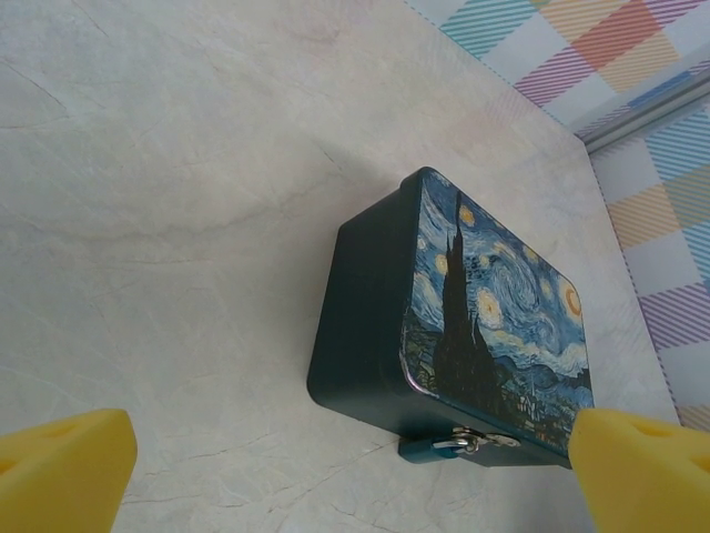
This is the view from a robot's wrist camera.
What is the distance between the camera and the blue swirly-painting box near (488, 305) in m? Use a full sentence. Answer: The blue swirly-painting box near (488, 305) sits 0.235 m from the camera.
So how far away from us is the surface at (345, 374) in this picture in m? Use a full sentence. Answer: Looking through the camera, the surface at (345, 374) is about 0.210 m away.
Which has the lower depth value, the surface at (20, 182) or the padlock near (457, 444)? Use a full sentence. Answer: In this photo, of the surface at (20, 182) and the padlock near (457, 444), the one closer to the camera is the surface at (20, 182).
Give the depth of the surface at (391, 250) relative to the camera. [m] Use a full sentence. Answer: Relative to the camera, the surface at (391, 250) sits at a depth of 0.222 m.
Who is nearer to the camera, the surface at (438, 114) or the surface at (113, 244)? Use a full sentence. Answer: The surface at (438, 114) and the surface at (113, 244) differ in depth, and the closer of them is the surface at (113, 244).
